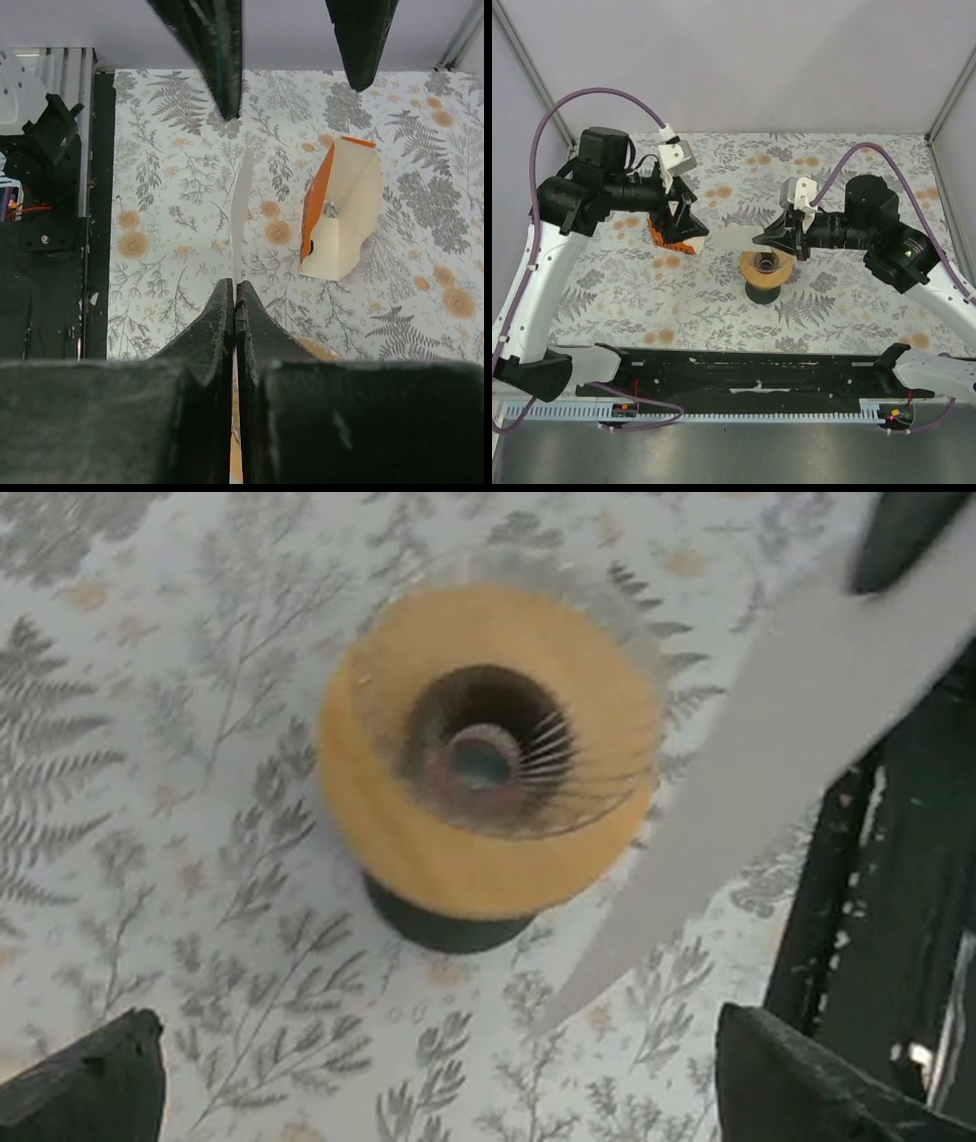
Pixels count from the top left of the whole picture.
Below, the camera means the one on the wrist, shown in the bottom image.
- how far is the dripper at (489, 756) in front of gripper along the direction its pointing
In cm, please.
- 20.1 centimetres.
- Is the tool tip left of the dripper at (489, 756)? (yes/no)
- Yes.
